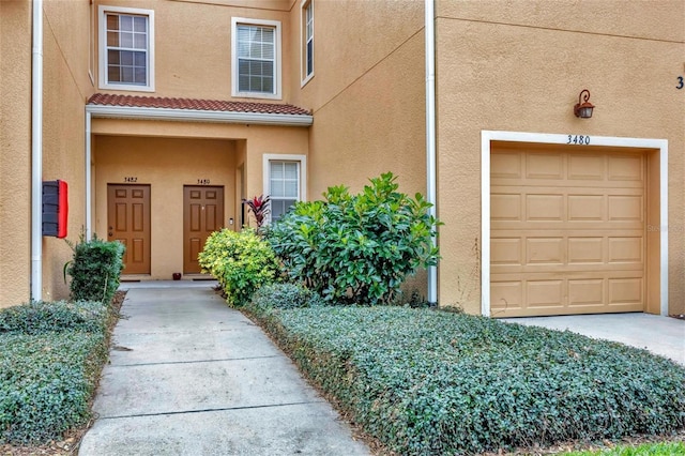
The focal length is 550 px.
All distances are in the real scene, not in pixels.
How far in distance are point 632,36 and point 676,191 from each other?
2266 mm

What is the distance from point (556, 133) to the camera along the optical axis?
7453mm

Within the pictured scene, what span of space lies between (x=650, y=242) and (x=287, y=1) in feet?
31.8

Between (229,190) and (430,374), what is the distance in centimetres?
1039

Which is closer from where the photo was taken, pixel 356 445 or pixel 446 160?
pixel 356 445

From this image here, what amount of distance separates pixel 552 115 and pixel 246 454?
6.04m

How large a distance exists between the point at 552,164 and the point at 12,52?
6.88 meters

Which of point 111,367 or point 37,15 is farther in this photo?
point 37,15

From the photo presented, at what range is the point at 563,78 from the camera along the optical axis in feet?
24.5

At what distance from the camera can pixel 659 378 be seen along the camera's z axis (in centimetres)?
388

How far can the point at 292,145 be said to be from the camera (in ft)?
39.7

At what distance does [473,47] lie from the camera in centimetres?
721

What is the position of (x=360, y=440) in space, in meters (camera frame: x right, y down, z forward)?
(0.12, 1.40, 3.65)

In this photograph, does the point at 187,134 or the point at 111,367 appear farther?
the point at 187,134

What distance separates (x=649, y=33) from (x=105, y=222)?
36.3 ft

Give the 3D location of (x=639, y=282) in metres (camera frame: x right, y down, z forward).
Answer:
(4.33, 0.79, 8.09)

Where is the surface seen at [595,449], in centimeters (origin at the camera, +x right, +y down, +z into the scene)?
(156, 136, 341)

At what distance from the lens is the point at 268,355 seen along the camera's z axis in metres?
5.66

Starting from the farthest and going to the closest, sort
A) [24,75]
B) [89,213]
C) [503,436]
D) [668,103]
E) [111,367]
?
[89,213] → [668,103] → [24,75] → [111,367] → [503,436]

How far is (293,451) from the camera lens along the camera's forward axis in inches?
137

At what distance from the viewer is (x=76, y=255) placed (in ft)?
25.6

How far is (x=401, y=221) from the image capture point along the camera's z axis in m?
6.88

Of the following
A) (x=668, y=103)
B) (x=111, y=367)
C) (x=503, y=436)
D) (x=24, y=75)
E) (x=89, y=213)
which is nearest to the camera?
(x=503, y=436)
